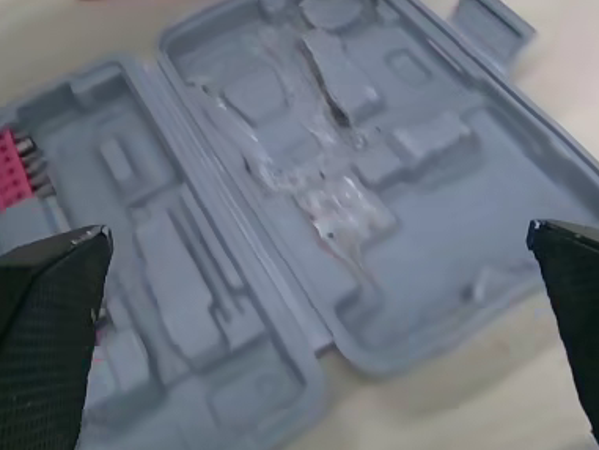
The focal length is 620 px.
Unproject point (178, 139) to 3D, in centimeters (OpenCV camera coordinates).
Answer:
(-5.3, -3.8, 26.9)

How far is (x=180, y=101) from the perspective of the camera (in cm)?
28.7

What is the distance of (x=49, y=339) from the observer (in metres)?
0.074

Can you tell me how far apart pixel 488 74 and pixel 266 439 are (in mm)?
175

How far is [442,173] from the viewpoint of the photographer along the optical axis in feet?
0.840

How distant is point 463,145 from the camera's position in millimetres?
260

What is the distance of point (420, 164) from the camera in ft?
0.846

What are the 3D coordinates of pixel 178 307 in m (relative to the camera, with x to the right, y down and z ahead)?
(-0.045, 0.031, 0.232)

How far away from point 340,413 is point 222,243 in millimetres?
76

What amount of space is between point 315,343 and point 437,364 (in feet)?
0.144

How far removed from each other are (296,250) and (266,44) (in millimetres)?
117

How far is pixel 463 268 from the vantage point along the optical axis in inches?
9.31

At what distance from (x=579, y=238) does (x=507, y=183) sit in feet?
0.544

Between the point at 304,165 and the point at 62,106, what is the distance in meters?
0.123

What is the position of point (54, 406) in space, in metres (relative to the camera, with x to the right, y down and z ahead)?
(-0.030, 0.022, 0.075)

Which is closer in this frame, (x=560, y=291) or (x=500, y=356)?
(x=560, y=291)

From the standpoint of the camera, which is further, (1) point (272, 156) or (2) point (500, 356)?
(1) point (272, 156)

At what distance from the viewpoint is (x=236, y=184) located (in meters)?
0.260

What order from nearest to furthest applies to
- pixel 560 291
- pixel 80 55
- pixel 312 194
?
pixel 560 291 < pixel 312 194 < pixel 80 55

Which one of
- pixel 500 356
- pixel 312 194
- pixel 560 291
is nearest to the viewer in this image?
pixel 560 291

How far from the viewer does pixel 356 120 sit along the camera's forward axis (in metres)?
0.272

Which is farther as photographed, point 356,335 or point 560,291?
point 356,335

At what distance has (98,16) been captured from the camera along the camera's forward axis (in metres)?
0.335
